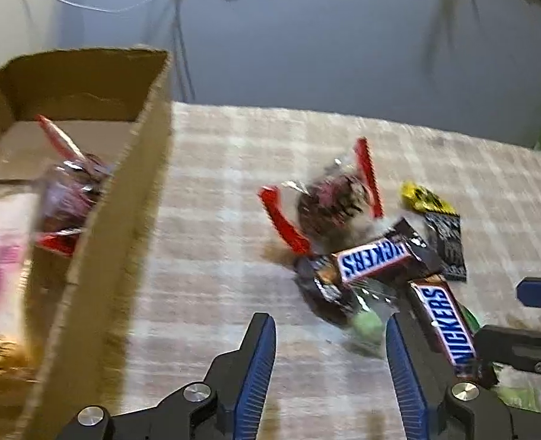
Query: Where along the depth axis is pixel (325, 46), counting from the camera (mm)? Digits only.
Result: 640
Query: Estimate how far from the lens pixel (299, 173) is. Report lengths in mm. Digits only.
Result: 259
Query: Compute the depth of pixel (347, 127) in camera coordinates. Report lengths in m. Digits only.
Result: 0.309
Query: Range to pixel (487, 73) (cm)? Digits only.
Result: 67.0
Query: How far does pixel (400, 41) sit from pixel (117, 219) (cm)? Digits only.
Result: 67.0
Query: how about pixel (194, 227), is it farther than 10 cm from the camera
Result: Yes.
